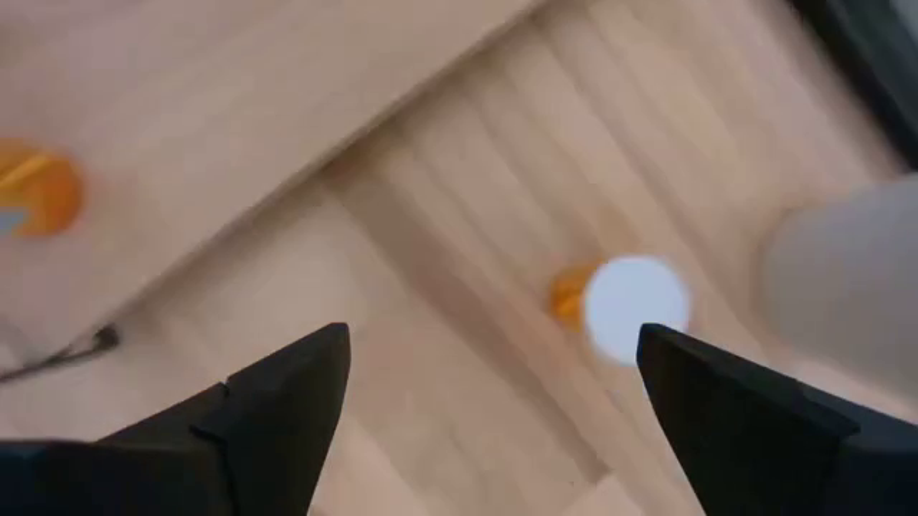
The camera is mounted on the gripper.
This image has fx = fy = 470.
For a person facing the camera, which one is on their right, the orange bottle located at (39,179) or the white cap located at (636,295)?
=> The orange bottle
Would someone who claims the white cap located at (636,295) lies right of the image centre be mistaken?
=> No
